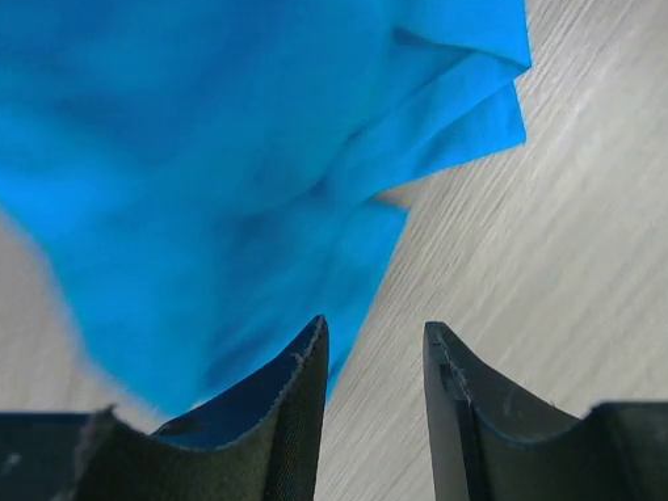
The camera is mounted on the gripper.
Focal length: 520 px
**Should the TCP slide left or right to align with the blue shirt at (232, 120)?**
Left.

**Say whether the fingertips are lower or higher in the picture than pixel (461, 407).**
Higher.

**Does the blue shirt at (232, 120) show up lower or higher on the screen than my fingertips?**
Higher.

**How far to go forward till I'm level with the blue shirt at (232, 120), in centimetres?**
6.5 centimetres.

